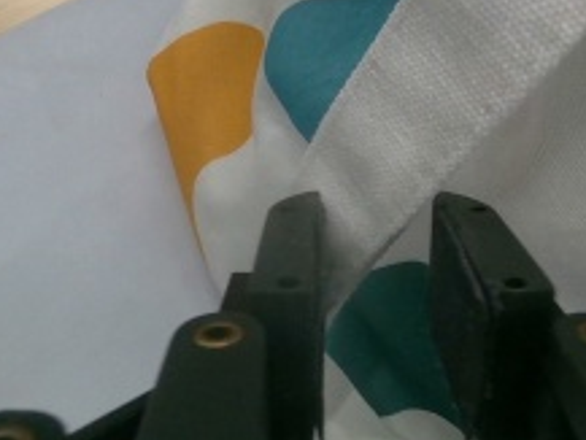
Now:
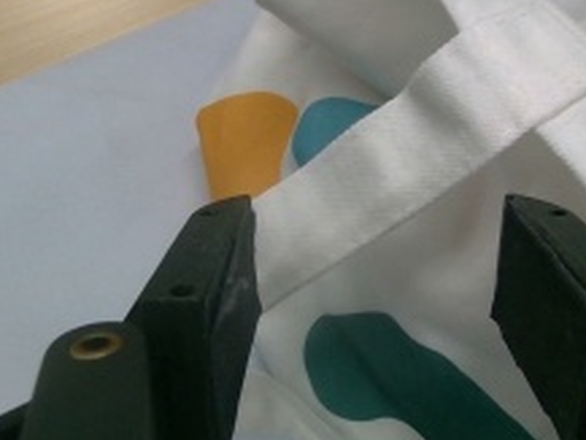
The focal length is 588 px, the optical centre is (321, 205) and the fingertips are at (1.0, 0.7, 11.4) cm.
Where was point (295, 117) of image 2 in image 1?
[262, 41]
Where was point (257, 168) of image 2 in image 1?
[223, 113]
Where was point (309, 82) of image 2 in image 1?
out of view
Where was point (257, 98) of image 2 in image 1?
[214, 32]
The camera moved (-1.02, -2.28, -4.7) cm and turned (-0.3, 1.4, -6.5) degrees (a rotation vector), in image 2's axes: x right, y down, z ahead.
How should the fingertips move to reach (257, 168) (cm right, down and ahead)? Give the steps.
Match in image 1: (223, 113)
Lens distortion: small
With the camera's turn undone = (223, 113) rotated by (0.3, -1.4, 6.5) degrees = (219, 98)
Parallax in y = 98 - 168 = -70 px
Pixels from centre = 98 - 205 = -107 px
Depth = (focal length · move down - pixels from centre · move ahead) / parallax = (588 · (-2.28) - (-107) · (-4.7)) / (-70) = (-1340.64 - 502.9) / (-70) = -1843.54 / (-70) = 26.3 cm
Right of the camera = (x - centre x) · depth / focal length = (257 - 321) · 26.3 / 588 = -2.9 cm
Down from the camera = (y - centre y) · depth / focal length = (168 - 205) · 26.3 / 588 = -1.7 cm
Offset = (right, down, depth) - fingertips = (-2.9, -1.7, 26.3) - (1.0, 0.7, 11.4) = (-3.9, -2.4, 14.9) cm
Between the fingers? no
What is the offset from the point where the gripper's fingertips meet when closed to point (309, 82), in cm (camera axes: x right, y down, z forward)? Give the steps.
Match in image 1: out of view, so can't triangulate
Depth ≈ 25.7 cm
Right of the camera = (x - centre x) · depth / focal length = (309 - 321) · 25.7 / 588 = -0.5 cm
Down from the camera = (y - centre y) · depth / focal length = (82 - 205) · 25.7 / 588 = -5.4 cm
Offset = (right, down, depth) - fingertips = (-0.5, -5.4, 25.7) - (1.0, 0.7, 11.4) = (-1.5, -6.1, 14.3) cm
Between the fingers? no
